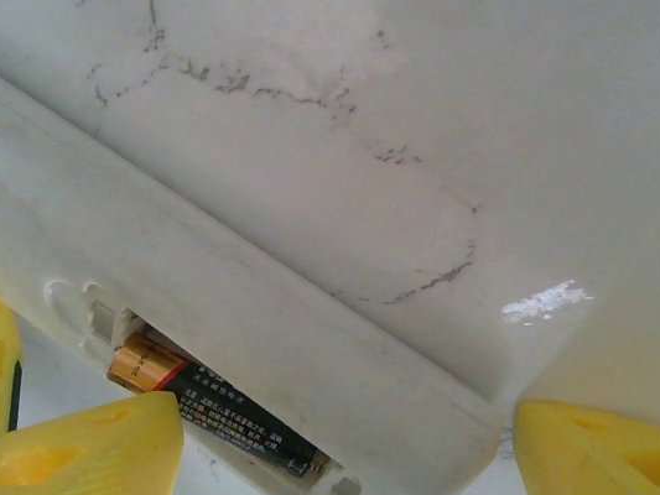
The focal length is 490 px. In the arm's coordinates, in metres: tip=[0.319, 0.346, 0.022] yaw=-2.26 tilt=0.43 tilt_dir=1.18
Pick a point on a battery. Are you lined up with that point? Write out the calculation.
Battery: at (144, 366)
Spot straight below the gripper: (352, 419)
Offset right in the picture ~ -0.040 m
Offset up in the picture ~ 0.007 m
Picture right, in the arm's axes = (cos(yaw), sin(yaw)) = (cos(-2.26), sin(-2.26)) = (-0.636, -0.772)
Picture up, in the arm's axes = (-sin(yaw), cos(yaw)) = (0.772, -0.636)
Move = offset right * picture right + offset up * picture up = -0.040 * (-0.636, -0.772) + 0.007 * (0.772, -0.636) = (0.031, 0.026) m
New position = tip + move = (0.319, 0.346) + (0.031, 0.026) = (0.350, 0.372) m
Distance to move = sqrt(0.031**2 + 0.026**2) = 0.040 m
Lined up (within 0.02 m)? 0.040 >= 0.02, so no
